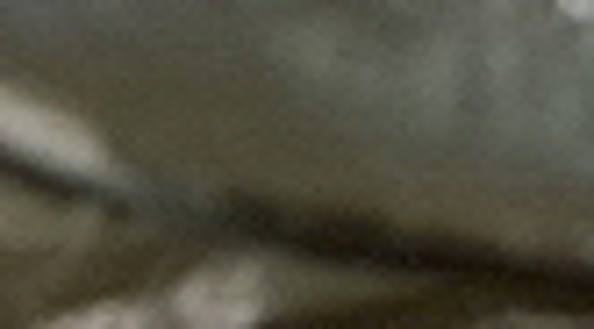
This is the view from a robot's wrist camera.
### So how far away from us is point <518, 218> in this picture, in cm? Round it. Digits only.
13

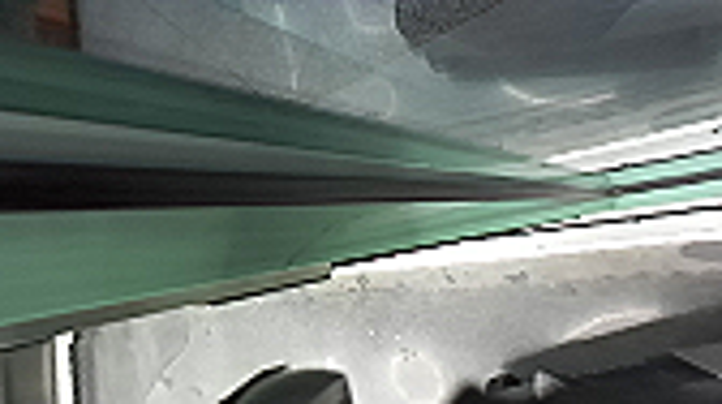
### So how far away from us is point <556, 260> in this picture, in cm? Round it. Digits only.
93

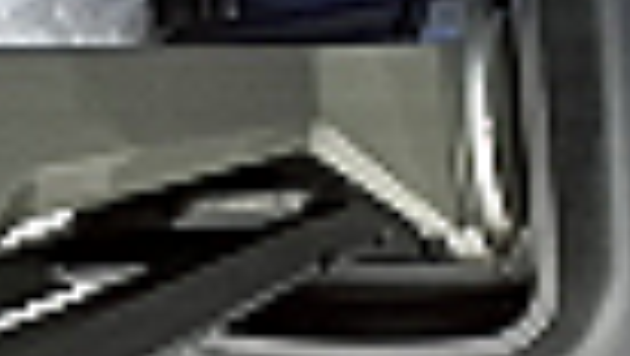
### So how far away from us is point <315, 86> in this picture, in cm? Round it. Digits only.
26

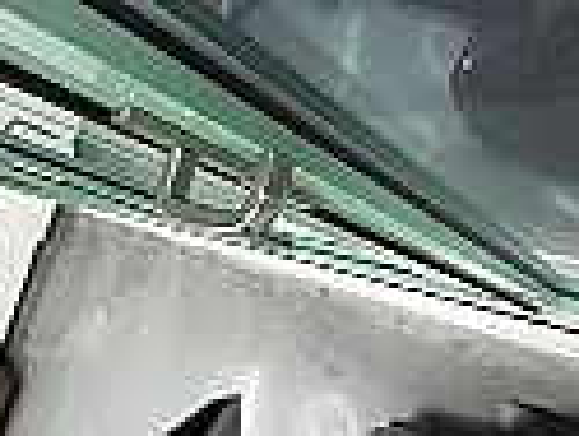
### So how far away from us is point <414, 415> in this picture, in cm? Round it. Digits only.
116

